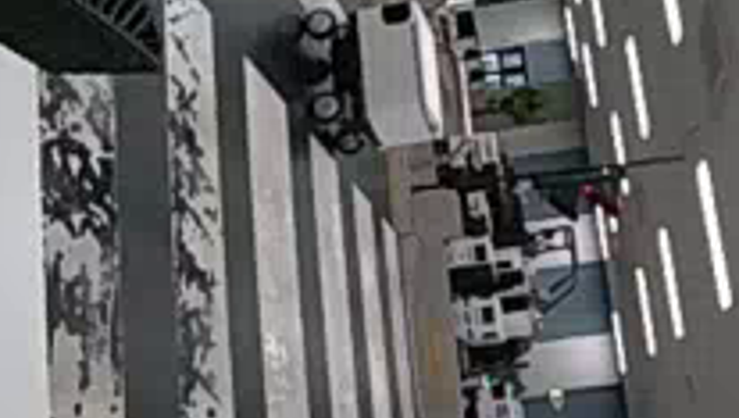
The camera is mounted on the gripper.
What depth does the camera see the spot at pixel <630, 305> at?
38.5 ft.
What depth does the camera see the spot at pixel <133, 187> at?
7.9 ft.
What depth does the camera see the spot at pixel <30, 334> at?
2.0 ft.
What depth does the camera see the spot at pixel <248, 409> at?
9.6 ft.
